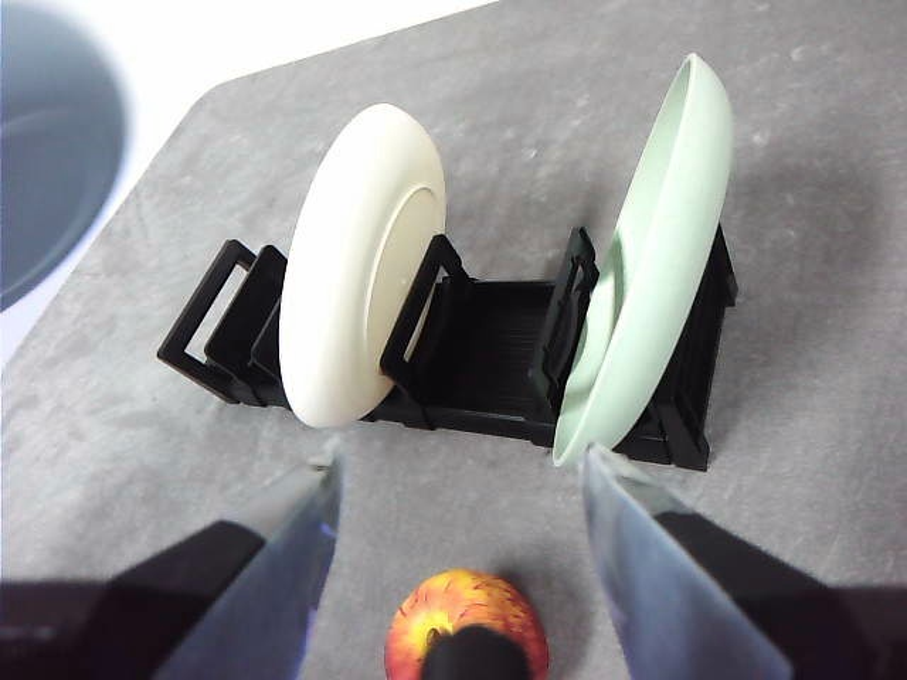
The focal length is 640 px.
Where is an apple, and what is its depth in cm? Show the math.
Location: (455, 601)
Endpoints: (391, 624), (540, 624)
Size in the image = 540 - 391 = 149 px
Physical size ~ 7.1 cm
Depth = focal length * physical size / size in the image = 640 * 7.1 / 149 = 30.5 cm
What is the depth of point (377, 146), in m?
0.327
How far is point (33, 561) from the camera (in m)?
0.555
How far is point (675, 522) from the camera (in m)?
0.096
